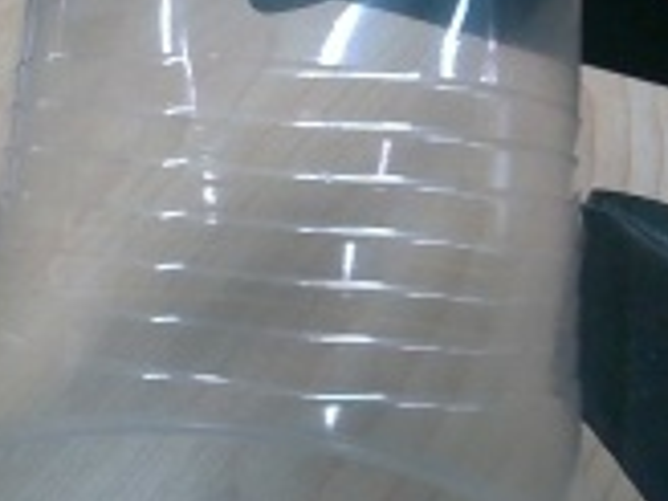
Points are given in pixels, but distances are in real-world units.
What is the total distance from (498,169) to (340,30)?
0.020 meters

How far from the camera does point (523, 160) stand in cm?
8.8

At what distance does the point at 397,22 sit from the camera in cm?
8.4

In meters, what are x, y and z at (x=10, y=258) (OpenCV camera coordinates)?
(-0.031, 0.001, 0.081)

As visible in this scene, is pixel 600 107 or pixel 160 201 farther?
pixel 600 107

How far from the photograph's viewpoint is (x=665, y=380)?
91 millimetres

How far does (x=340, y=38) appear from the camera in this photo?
0.280ft

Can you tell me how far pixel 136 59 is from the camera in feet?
0.264

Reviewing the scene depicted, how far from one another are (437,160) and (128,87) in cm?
2.9

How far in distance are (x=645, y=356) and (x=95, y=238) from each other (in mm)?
55

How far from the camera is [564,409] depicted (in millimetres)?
92

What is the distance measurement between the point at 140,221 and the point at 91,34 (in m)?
0.019

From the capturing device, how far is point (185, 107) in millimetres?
79

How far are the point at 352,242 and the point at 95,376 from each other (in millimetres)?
26

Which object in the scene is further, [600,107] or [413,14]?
[600,107]

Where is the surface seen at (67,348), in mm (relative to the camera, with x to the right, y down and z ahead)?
(-25, 9, 79)

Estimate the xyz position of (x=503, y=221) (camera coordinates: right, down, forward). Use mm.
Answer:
(15, -3, 87)

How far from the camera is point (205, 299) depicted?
79 mm

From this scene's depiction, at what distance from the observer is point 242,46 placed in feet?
0.290
